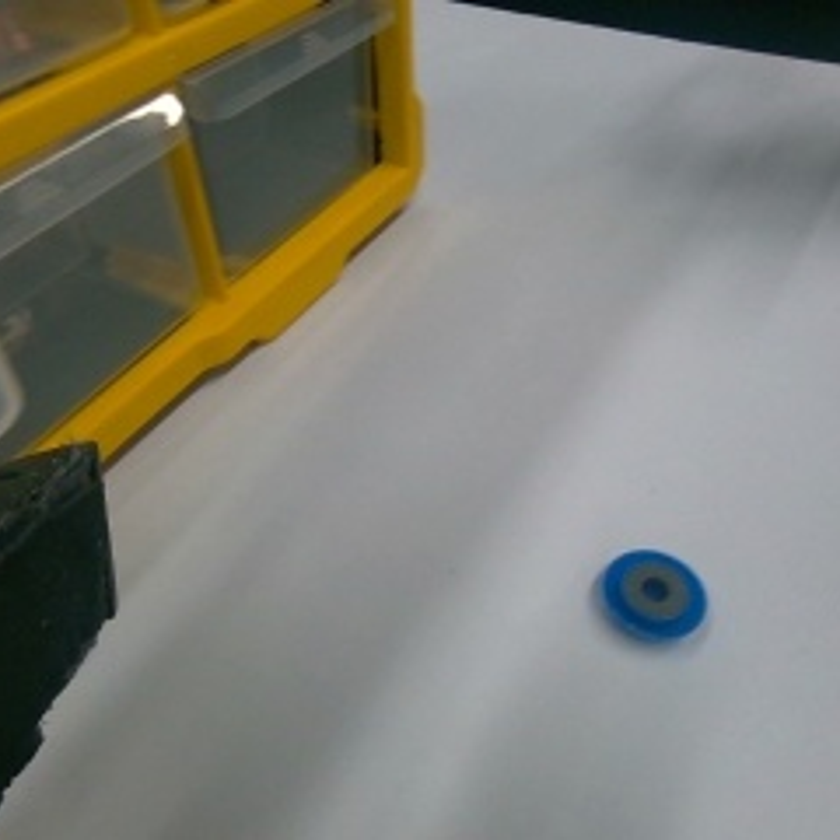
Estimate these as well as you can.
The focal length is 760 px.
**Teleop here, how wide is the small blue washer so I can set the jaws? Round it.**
3 cm

